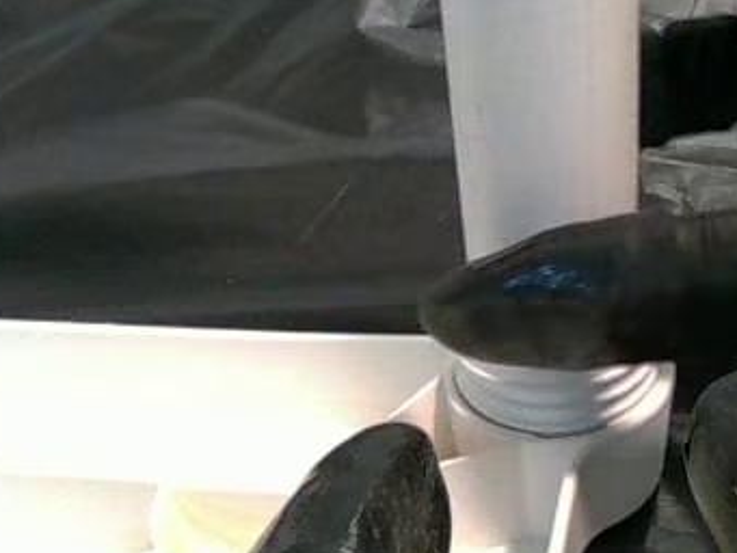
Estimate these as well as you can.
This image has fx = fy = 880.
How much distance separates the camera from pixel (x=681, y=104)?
about 19.9 cm
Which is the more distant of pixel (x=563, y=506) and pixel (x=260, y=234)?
pixel (x=260, y=234)
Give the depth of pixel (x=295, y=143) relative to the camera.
about 37.0 cm
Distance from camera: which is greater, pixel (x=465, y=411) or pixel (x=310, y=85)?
pixel (x=310, y=85)
